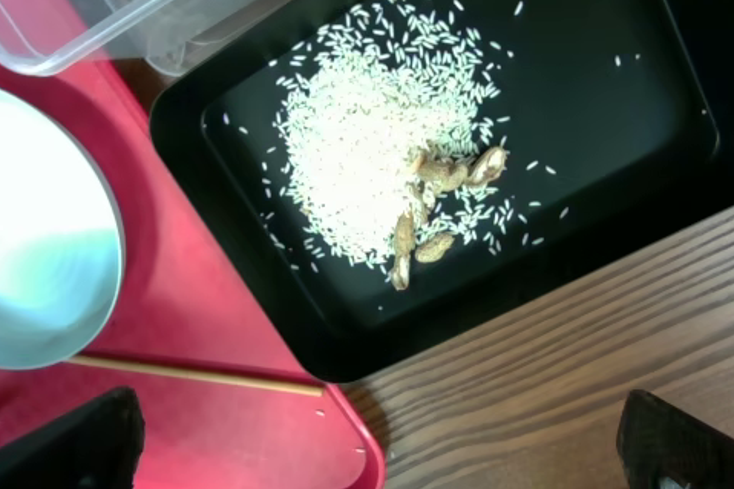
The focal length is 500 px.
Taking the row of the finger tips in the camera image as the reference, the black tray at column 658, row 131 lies above it.
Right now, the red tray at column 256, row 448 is 11.8 inches from the gripper tips.
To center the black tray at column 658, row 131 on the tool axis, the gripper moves 5.8 inches to the right and 0.4 inches up.
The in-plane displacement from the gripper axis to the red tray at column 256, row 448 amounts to 3.5 inches to the left and 8.6 inches down.
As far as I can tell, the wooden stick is 13.3 inches from the camera.
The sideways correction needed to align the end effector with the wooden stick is 4.3 inches to the left.
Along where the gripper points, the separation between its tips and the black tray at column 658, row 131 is 7.6 inches.
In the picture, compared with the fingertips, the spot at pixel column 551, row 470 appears lower.
